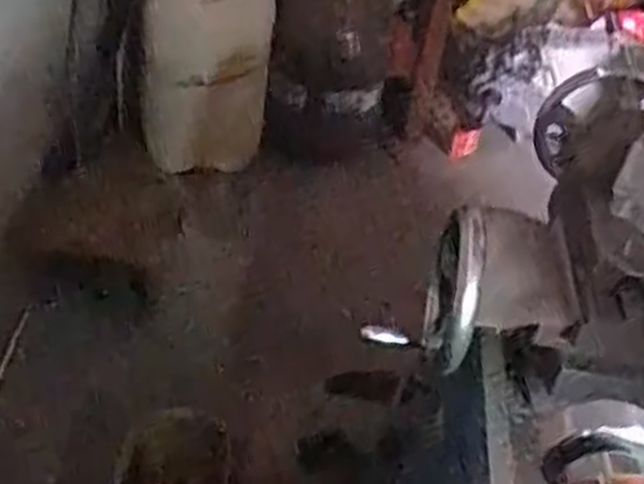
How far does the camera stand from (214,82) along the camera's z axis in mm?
1930

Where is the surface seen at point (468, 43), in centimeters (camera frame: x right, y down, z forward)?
(38.3, -51.9, 237.8)

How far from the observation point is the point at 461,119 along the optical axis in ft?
7.101

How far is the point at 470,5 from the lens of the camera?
2308mm

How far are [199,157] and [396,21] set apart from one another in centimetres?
53.3

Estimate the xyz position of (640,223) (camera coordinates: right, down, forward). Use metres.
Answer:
(0.230, -0.014, 0.662)

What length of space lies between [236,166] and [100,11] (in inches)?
29.56

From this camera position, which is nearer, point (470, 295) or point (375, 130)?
point (470, 295)

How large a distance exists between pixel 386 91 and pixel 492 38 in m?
0.445

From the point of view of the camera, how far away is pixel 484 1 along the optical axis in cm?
232.3

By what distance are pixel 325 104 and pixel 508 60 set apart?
46.0cm

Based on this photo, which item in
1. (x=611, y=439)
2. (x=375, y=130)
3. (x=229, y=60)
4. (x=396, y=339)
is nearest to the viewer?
(x=611, y=439)

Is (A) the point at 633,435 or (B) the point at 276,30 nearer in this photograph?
(A) the point at 633,435

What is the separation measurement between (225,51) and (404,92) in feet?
1.442

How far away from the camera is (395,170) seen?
2188 mm

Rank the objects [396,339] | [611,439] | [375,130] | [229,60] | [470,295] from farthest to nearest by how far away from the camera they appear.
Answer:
[375,130]
[229,60]
[396,339]
[470,295]
[611,439]

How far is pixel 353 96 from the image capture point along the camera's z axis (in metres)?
2.072

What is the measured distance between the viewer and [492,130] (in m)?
2.193

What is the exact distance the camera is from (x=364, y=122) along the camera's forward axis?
2110 mm

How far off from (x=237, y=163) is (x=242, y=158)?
0.71 inches

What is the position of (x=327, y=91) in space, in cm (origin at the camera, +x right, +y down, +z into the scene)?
(1.3, -34.3, 205.6)

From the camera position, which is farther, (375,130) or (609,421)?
(375,130)

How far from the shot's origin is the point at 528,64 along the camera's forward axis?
2148mm
